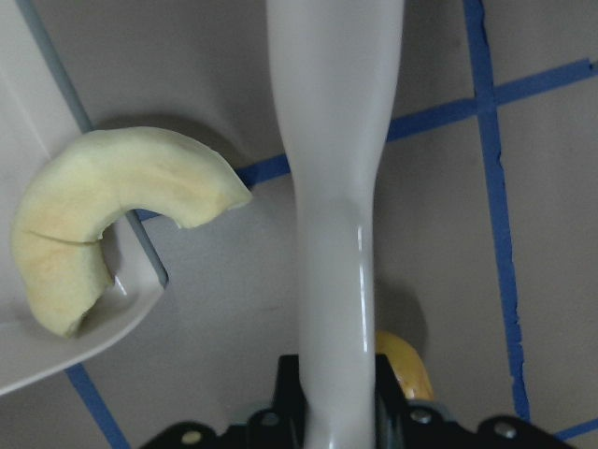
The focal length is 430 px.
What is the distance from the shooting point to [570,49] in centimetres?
20.6

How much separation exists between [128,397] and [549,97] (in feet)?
0.90

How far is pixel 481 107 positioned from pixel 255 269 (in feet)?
0.46

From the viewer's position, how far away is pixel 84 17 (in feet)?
0.58

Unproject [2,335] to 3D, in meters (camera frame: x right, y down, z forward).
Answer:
(-0.156, 0.059, 0.221)

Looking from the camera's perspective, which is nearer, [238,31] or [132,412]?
[238,31]

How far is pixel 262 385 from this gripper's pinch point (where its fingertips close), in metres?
0.10

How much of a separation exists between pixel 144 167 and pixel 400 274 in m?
0.14

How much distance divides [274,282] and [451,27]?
0.15 meters

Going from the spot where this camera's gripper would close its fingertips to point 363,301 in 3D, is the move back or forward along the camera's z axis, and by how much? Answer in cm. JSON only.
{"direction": "back", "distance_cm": 3.1}

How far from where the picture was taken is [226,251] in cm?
22.0

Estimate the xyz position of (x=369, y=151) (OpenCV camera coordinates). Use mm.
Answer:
(19, -21, 128)

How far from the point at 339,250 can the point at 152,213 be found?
0.388 feet

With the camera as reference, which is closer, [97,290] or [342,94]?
[342,94]

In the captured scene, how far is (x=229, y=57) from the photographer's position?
0.617 ft

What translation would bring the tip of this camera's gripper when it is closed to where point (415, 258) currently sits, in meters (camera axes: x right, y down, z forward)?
(0.049, -0.040, 0.074)

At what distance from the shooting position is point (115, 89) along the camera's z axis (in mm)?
187

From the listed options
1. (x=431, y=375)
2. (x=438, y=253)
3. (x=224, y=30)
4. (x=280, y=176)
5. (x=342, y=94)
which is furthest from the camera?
(x=431, y=375)

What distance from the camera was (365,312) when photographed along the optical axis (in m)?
0.13

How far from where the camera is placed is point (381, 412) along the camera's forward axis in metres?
0.13

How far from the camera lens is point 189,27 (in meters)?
0.18

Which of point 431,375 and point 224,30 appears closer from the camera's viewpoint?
point 224,30

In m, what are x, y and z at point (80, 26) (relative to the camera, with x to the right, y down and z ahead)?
(-0.092, -0.080, 0.177)

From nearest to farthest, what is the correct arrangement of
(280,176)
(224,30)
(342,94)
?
(342,94) < (224,30) < (280,176)

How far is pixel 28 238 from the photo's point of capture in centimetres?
19.3

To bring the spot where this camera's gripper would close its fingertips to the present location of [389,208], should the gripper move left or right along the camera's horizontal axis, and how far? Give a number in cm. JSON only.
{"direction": "right", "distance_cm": 3.3}

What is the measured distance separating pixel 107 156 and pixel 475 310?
0.688 ft
